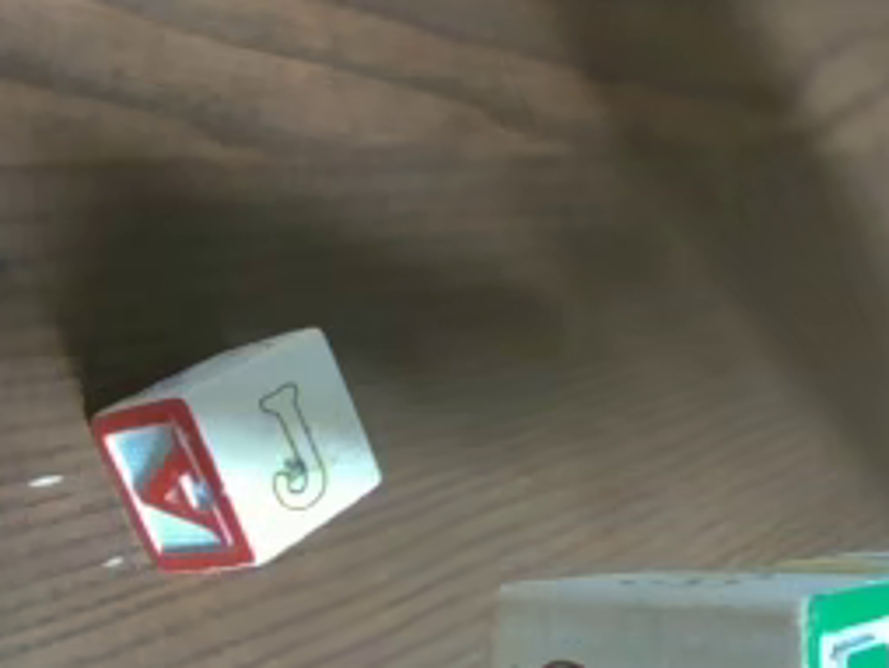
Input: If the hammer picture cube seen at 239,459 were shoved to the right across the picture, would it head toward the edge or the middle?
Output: the middle
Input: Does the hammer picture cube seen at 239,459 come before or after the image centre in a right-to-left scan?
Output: after
